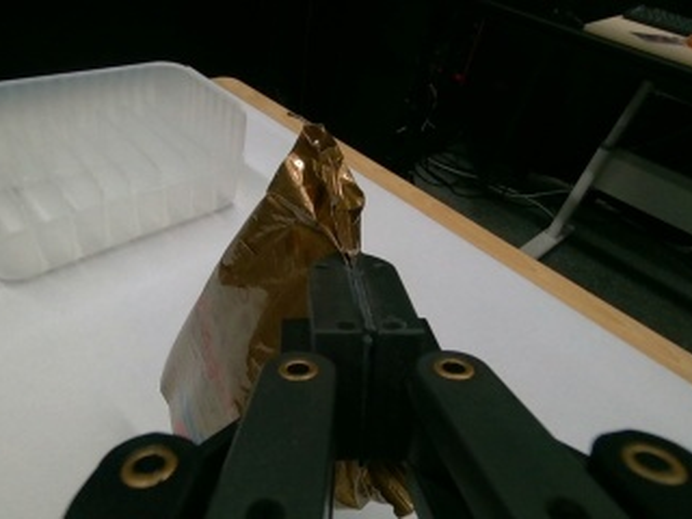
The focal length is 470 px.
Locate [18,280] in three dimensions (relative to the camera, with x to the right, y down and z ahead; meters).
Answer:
(-0.240, 0.015, 0.325)

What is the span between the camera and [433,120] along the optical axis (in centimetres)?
212.1

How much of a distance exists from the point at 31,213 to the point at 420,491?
1.413ft

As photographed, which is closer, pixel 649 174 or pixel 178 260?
pixel 178 260

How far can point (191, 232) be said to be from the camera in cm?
41.2

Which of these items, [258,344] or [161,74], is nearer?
[258,344]

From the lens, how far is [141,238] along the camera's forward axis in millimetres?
391

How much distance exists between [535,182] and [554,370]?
6.225 ft

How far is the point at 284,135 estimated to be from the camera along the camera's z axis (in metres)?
0.594

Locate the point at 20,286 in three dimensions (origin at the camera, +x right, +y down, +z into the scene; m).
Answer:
(-0.240, 0.020, 0.327)

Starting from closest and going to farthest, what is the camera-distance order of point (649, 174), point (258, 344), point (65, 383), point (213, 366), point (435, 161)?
point (258, 344)
point (213, 366)
point (65, 383)
point (649, 174)
point (435, 161)

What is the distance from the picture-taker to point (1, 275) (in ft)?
1.044

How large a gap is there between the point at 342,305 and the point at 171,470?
0.043m

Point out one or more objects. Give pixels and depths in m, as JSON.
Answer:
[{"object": "bag", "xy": [284, 271], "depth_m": 0.130}]

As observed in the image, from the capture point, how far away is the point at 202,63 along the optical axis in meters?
1.550

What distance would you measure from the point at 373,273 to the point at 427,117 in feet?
6.739

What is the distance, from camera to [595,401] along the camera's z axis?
36.8 cm

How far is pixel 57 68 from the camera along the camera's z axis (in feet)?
4.040
